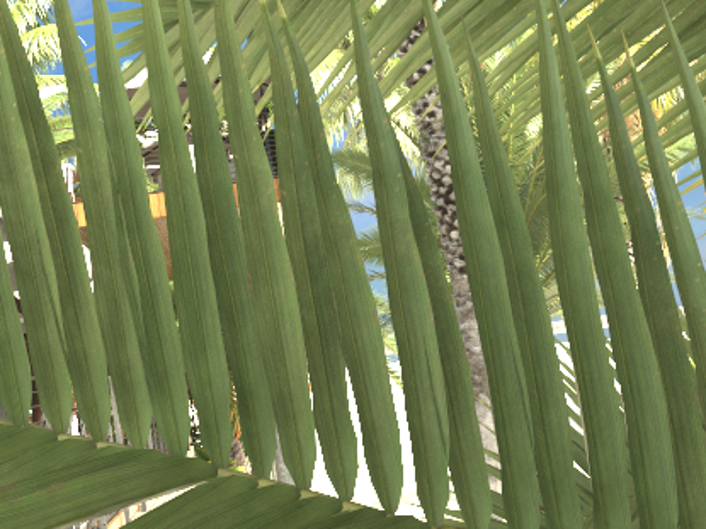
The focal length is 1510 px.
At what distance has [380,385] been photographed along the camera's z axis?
0.64m

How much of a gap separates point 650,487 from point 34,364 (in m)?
0.25

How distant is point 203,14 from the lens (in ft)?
6.55

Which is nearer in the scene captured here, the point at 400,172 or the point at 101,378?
the point at 101,378

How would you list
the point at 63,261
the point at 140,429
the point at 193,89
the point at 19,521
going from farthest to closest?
the point at 193,89 → the point at 63,261 → the point at 140,429 → the point at 19,521

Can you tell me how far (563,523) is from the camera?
607 mm

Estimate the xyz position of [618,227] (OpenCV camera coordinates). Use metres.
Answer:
(0.11, -0.02, 0.67)

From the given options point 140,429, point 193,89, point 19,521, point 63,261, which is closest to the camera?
point 19,521

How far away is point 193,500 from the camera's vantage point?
59 cm

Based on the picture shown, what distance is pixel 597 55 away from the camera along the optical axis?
0.79 m

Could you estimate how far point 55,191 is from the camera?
694 millimetres

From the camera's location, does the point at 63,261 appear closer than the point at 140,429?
No

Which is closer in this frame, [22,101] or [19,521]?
[19,521]

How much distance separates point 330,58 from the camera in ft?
154

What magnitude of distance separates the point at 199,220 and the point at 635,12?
83 cm

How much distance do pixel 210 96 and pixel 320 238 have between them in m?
0.09

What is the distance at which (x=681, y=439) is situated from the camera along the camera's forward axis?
0.63 metres

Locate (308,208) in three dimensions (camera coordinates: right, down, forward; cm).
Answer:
(-2, -3, 70)

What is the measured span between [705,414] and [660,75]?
2.56 feet

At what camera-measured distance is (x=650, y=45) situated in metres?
1.40

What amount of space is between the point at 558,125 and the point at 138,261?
202 millimetres

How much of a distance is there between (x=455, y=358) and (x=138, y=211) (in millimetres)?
155

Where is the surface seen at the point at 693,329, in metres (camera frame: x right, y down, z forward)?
(0.14, 0.03, 0.66)
